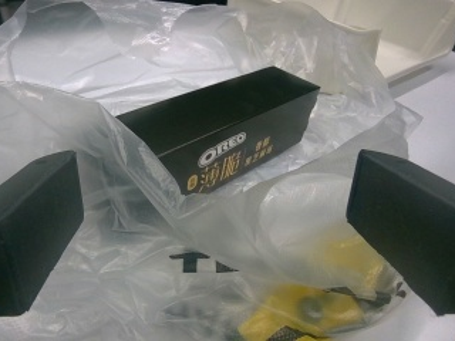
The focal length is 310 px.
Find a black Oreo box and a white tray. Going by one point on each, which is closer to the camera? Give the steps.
Black Oreo box: at (226, 131), depth ≈ 18.9 cm
White tray: at (417, 27), depth ≈ 47.9 cm
Depths: 18.9 < 47.9
Answer: black Oreo box
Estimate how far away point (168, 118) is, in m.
0.19
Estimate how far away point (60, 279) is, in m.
0.15
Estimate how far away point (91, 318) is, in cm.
14.4
